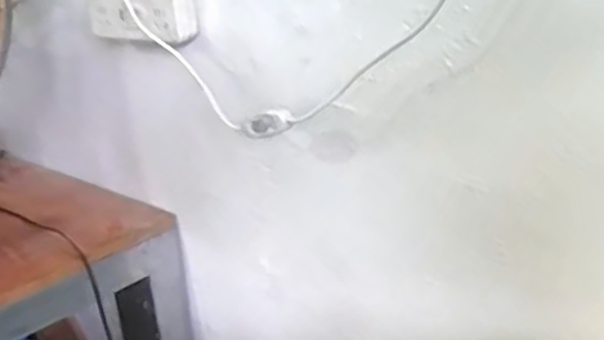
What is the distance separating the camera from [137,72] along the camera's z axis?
89.1 cm

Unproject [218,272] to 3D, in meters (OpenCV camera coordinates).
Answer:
(-0.108, 0.132, 0.969)

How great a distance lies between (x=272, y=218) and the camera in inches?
34.33

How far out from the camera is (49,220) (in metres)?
0.951

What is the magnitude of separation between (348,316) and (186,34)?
34.5cm

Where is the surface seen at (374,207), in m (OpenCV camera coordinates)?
(0.071, 0.037, 0.741)

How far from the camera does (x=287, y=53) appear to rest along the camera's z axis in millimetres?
711

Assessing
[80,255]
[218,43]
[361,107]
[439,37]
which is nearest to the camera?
[439,37]

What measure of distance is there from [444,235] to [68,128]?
663 millimetres

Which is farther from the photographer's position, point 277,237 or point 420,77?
point 277,237

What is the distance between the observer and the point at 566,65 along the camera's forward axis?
60.2 cm

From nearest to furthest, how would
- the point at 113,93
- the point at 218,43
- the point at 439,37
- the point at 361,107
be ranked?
1. the point at 439,37
2. the point at 361,107
3. the point at 218,43
4. the point at 113,93

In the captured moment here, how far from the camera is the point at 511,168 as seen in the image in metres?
0.655

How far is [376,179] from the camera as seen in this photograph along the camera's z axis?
72.0 cm

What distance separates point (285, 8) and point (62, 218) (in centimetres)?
43.9

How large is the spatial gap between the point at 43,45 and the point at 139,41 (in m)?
0.303

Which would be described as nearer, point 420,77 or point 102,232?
point 420,77

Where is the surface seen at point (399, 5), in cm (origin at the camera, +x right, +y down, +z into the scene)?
(8.0, -13.4, 61.9)

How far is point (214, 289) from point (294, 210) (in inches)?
8.30

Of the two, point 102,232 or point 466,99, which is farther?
point 102,232

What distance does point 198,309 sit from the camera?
999mm

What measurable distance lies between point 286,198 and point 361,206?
11.4 centimetres

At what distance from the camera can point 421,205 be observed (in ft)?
2.279
